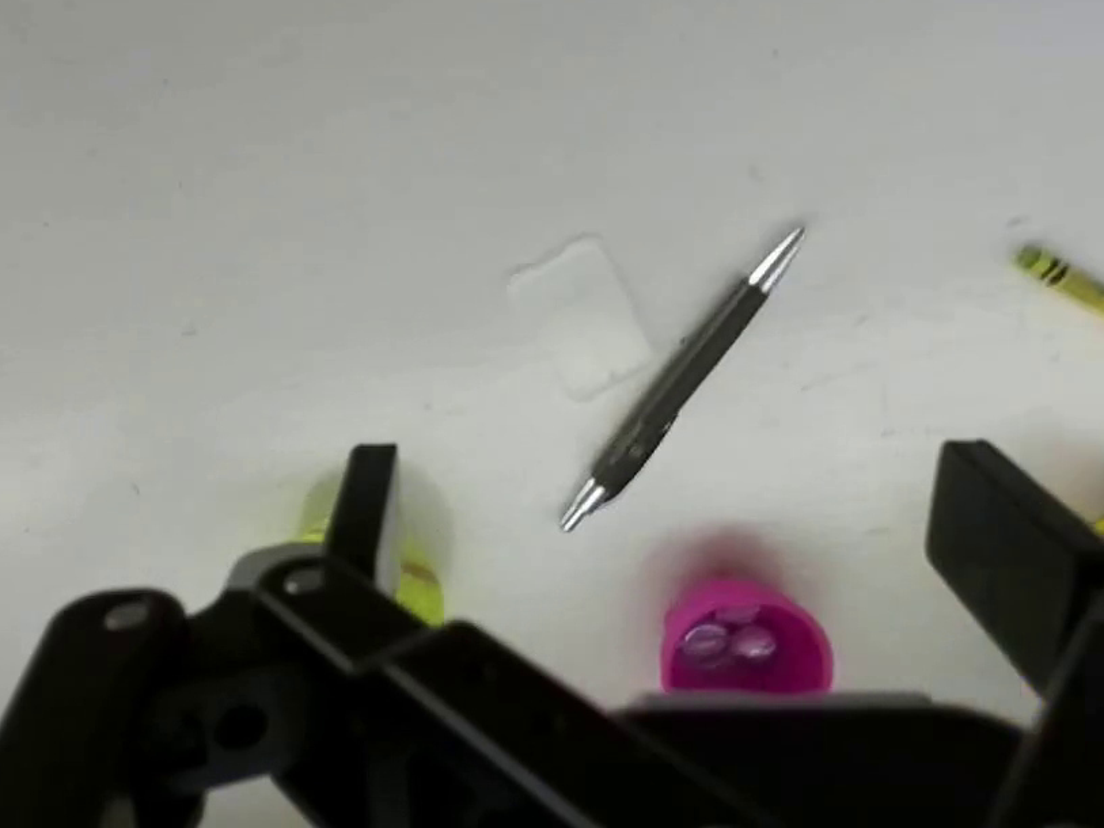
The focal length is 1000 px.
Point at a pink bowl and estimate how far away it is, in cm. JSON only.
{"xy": [793, 673], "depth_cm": 35.3}
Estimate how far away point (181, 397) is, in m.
0.363
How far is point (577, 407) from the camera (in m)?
0.359
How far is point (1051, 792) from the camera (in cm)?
7.4
